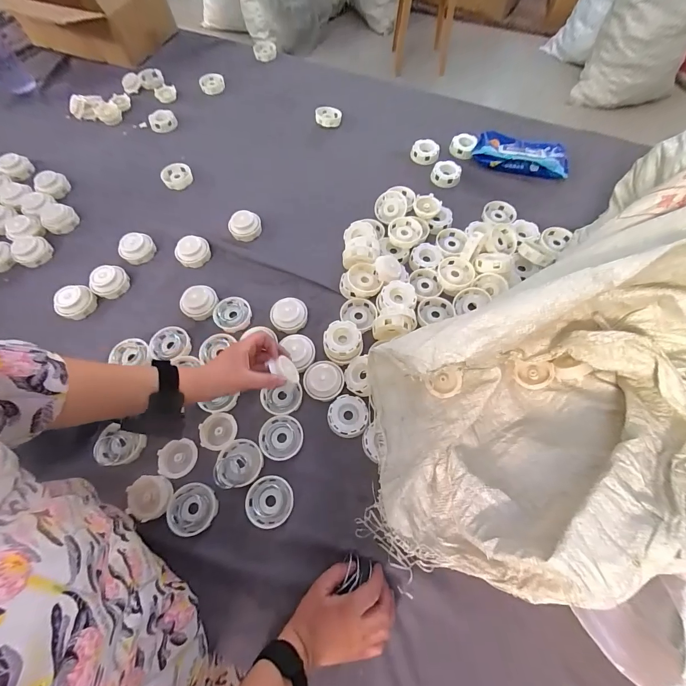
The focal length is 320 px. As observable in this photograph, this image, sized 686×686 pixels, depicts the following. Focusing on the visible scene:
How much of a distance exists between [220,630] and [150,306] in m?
0.532

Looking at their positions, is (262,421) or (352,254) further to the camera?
(352,254)

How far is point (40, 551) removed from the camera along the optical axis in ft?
0.673

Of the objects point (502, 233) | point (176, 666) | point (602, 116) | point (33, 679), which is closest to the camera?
point (33, 679)

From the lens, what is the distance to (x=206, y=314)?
552 millimetres

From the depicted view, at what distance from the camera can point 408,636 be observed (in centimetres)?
37.5

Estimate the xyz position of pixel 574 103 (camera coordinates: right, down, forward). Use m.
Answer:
(1.325, -1.370, 1.856)

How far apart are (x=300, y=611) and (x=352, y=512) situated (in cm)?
12.0

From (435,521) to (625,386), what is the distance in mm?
293

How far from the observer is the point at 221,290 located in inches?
23.12

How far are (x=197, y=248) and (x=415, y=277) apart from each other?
0.402 meters

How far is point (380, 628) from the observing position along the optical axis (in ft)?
1.168

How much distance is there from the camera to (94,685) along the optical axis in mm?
201

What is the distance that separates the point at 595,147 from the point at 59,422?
119.4 centimetres

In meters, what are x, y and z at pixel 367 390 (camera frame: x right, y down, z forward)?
(0.035, 0.069, 0.470)

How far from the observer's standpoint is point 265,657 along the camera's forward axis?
0.325 m

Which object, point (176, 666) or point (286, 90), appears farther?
point (286, 90)

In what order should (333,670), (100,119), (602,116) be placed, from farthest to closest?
(602,116) → (100,119) → (333,670)

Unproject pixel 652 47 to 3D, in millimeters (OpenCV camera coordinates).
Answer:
(1494, -1430, 1568)

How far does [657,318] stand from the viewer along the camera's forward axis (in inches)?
15.10

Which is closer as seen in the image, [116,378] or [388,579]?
[116,378]

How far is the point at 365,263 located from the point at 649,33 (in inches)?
85.93

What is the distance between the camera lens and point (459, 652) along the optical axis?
0.372m
